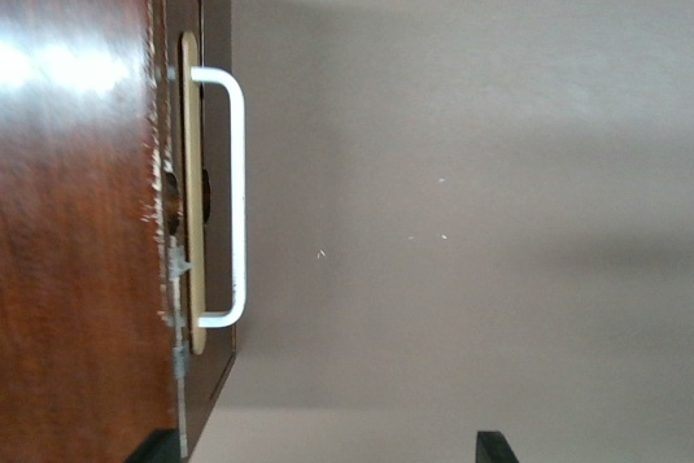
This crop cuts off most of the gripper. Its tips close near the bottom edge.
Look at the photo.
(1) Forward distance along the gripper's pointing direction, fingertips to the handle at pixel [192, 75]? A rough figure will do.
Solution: I'd say 157 millimetres.
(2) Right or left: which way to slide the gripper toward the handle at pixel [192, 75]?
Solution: Pretty sure it's left.
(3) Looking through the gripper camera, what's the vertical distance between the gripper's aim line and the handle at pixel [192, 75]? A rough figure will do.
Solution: The handle at pixel [192, 75] is 167 millimetres up.
